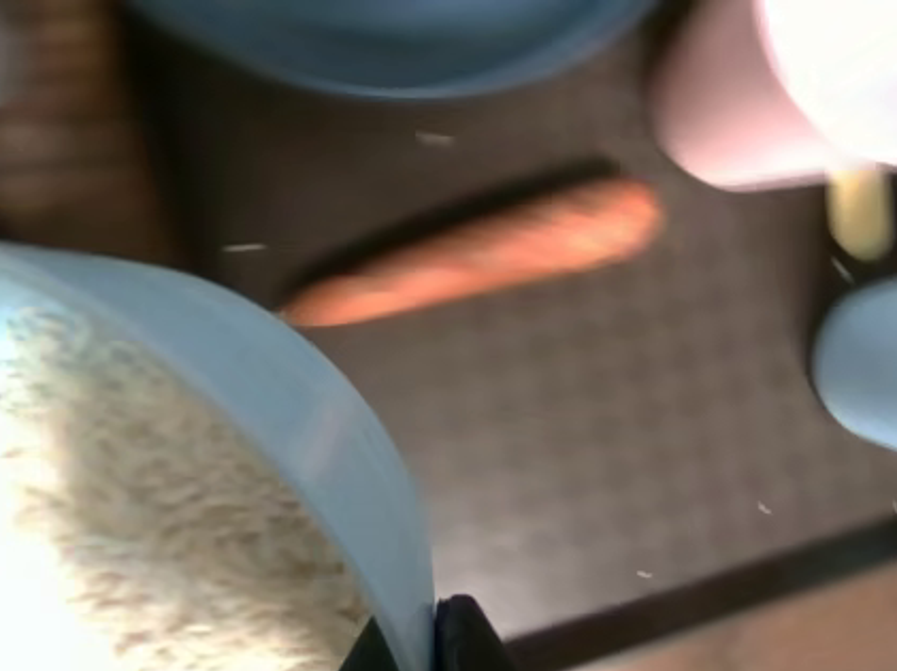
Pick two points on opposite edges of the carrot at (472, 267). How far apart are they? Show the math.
True size ≈ 2.2 cm
Endpoints: (461, 226), (480, 292)
Size in the image = √((480 − 461)² + (292 − 226)²) = 69 px
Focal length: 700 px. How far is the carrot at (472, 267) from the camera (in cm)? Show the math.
Distance from the camera = focal length × true size ÷ size in the image = 700 × 2.2 ÷ 69 = 22.3 cm
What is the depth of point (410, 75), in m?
0.212
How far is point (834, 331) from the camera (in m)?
0.253
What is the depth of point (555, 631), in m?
0.257
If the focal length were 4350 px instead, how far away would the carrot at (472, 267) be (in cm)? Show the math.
Distance from the camera = focal length × true size ÷ size in the image = 4350 × 2.2 ÷ 69 = 138.7 cm
